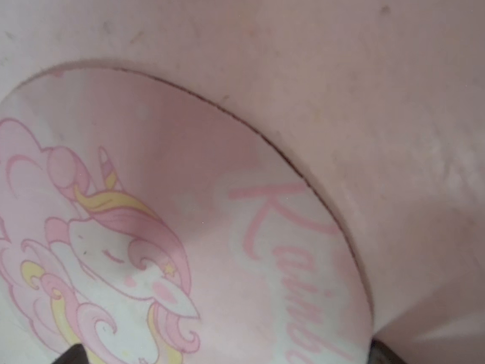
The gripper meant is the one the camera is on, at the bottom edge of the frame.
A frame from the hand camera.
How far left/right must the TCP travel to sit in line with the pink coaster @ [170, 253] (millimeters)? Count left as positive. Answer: +23
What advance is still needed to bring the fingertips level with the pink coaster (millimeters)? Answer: 22
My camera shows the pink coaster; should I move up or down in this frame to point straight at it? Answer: up
